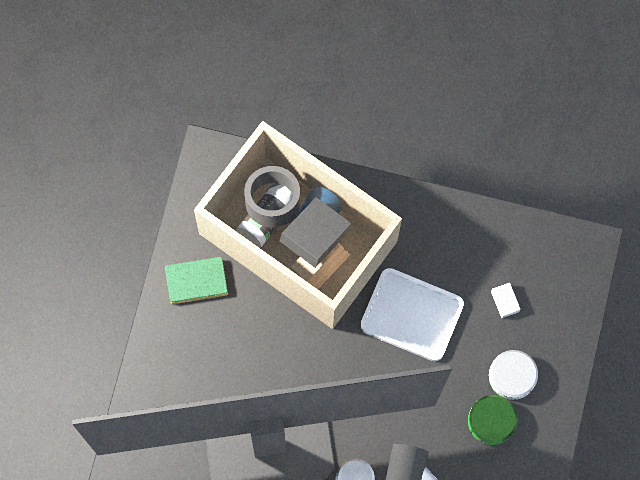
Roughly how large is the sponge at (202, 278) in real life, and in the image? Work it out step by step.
Physical size ≈ 10.2 cm
Endpoints: (168, 285), (224, 275)
Size in the image = sqrt((224 - 168)^2 + (285 - 275)^2) = 57 px
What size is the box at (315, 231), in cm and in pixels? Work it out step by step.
Physical size ≈ 10.3 cm
Endpoints: (296, 253), (334, 211)
Size in the image = sqrt((334 - 296)^2 + (253 - 211)^2) = 57 px
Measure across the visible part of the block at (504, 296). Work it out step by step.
Physical size ≈ 5.4 cm
Endpoints: (500, 286), (511, 314)
Size in the image = sqrt((511 - 500)^2 + (314 - 286)^2) = 30 px
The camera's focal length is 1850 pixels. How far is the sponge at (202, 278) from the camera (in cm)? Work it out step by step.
Distance = focal length * physical size / size in the image = 1850 * 10.2 / 57 = 331.1 cm
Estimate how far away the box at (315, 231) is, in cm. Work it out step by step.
Distance = focal length * physical size / size in the image = 1850 * 10.3 / 57 = 334.3 cm
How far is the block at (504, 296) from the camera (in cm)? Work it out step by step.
Distance = focal length * physical size / size in the image = 1850 * 5.4 / 30 = 333.0 cm
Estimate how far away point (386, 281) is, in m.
3.353
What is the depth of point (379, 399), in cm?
300.1
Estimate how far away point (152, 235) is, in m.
4.255
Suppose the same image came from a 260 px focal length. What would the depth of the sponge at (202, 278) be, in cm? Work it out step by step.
Distance = focal length * physical size / size in the image = 260 * 10.2 / 57 = 46.5 cm
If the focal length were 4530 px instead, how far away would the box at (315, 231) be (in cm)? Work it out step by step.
Distance = focal length * physical size / size in the image = 4530 * 10.3 / 57 = 818.6 cm
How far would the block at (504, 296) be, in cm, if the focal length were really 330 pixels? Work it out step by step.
Distance = focal length * physical size / size in the image = 330 * 5.4 / 30 = 59.4 cm
